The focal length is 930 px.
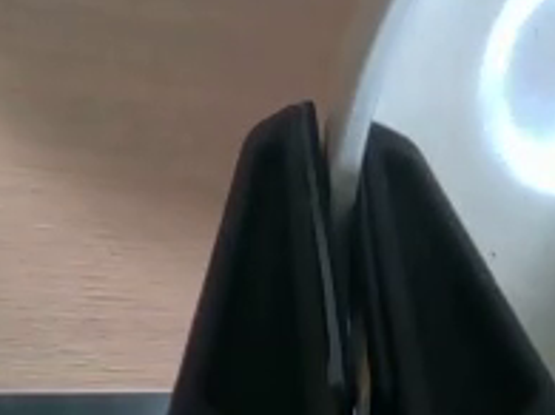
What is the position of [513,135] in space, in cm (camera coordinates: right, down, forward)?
(4.1, -1.3, 16.0)

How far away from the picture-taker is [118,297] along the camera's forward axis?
0.172 m

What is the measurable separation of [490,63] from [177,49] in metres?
0.062

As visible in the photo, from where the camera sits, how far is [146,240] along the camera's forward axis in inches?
6.91

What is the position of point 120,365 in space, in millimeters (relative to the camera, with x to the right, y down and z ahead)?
(-29, 29, 172)

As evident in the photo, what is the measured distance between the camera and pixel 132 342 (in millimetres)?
173

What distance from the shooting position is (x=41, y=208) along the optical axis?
0.166 meters

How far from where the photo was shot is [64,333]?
16.7 cm

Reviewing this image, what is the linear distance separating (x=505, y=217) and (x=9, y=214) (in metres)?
0.087

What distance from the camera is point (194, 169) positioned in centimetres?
18.2

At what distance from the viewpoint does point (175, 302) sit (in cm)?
17.8

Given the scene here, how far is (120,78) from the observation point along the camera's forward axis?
17.5 cm

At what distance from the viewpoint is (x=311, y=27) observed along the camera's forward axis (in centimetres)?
19.8

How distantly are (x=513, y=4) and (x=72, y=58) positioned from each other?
80mm

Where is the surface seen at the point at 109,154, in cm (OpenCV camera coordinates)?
(-3.2, -1.0, 17.3)
